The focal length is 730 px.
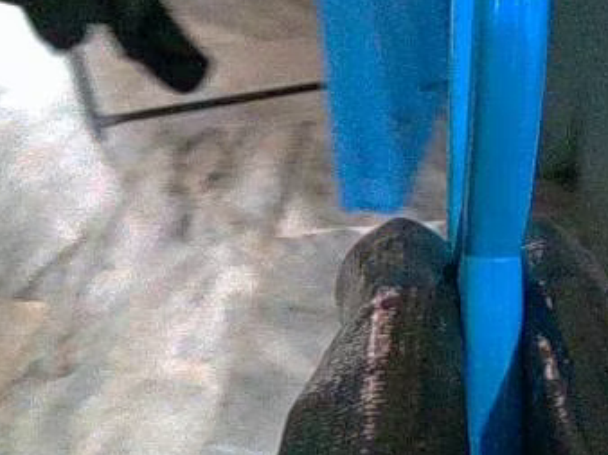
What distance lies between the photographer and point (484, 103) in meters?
0.066

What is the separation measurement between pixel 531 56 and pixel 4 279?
3.700ft

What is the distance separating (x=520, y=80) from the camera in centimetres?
6.4

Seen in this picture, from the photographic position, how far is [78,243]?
113.0cm

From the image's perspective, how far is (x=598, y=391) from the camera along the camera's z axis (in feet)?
0.194

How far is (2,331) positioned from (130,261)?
0.611 feet

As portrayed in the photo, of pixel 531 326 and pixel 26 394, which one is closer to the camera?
pixel 531 326

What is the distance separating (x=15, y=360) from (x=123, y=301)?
0.150 meters

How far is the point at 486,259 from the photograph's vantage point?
69mm

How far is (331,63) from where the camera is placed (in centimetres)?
80.2

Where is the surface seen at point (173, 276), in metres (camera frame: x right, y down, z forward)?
(-0.181, 0.070, 1.068)

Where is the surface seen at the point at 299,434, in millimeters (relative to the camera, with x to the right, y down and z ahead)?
(0, 18, 63)

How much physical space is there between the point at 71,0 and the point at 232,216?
16.15 inches

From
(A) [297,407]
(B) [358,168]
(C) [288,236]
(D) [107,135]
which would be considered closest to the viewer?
(A) [297,407]

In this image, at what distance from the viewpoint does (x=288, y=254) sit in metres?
1.073

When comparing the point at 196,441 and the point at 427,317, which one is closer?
the point at 427,317

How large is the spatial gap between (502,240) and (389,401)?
0.065ft

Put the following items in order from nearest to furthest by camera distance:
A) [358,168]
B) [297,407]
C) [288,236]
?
1. [297,407]
2. [358,168]
3. [288,236]

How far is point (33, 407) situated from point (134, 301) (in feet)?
0.599

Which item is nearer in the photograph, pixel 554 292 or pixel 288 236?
pixel 554 292

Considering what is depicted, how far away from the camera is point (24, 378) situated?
98.1 centimetres

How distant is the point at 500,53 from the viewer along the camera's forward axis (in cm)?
6.4

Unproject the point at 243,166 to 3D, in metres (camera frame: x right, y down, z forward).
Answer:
(-0.094, -0.099, 1.213)
